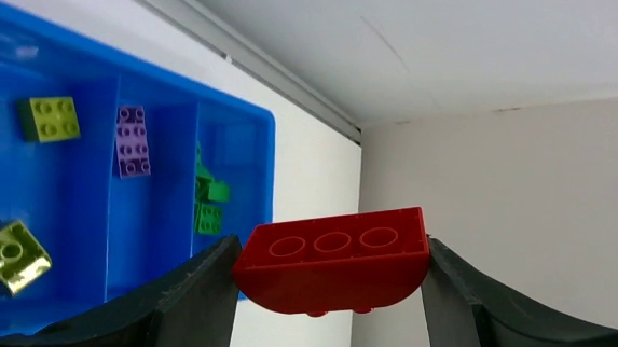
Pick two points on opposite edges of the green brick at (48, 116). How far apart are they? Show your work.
Real span ≈ 3.3 cm
Edge pixels: (45, 97), (52, 141)
Span in the image = √((52 - 45)² + (141 - 97)²) = 45 px
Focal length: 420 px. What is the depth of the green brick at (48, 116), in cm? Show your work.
Depth = focal length · real span / span in the image = 420 · 3.3 / 45 = 30.8 cm
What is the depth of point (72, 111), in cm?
33.0
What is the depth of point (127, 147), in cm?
36.8
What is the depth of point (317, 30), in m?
0.576
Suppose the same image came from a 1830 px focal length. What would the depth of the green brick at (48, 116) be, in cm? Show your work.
Depth = focal length · real span / span in the image = 1830 · 3.3 / 45 = 134.2 cm
